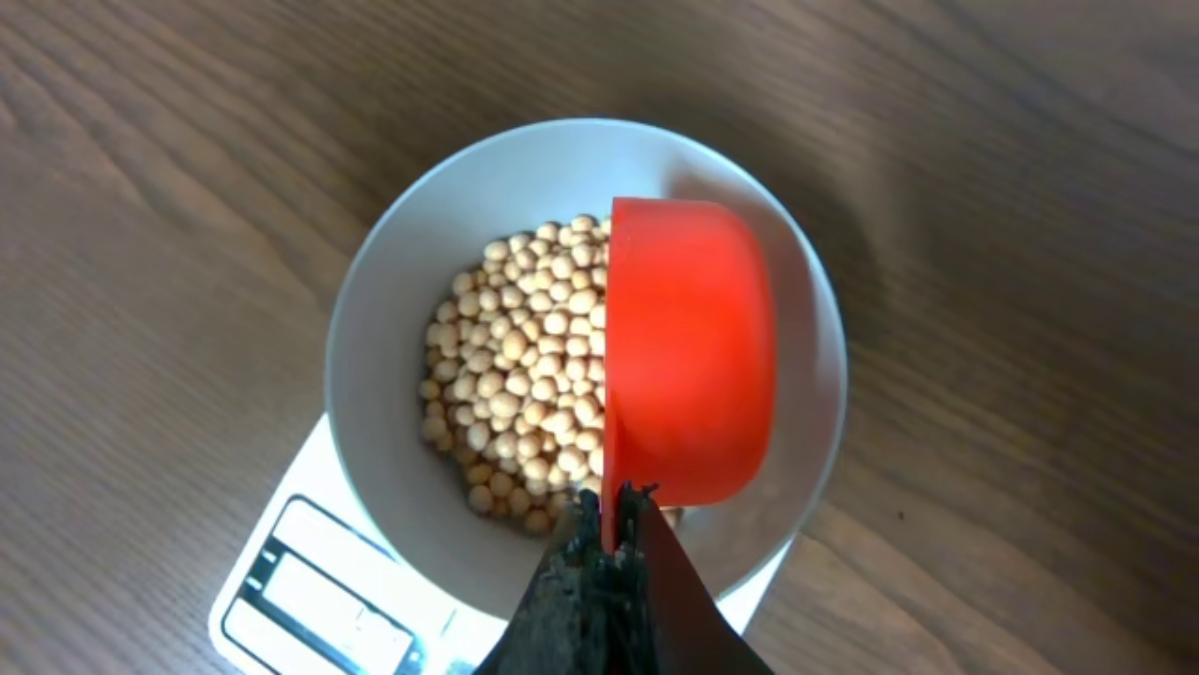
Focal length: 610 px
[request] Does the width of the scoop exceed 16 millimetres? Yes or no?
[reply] yes
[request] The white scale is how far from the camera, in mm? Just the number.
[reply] 198
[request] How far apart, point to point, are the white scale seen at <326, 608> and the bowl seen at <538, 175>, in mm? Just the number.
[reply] 155
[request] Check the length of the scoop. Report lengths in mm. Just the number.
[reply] 52
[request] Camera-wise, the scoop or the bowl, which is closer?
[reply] scoop
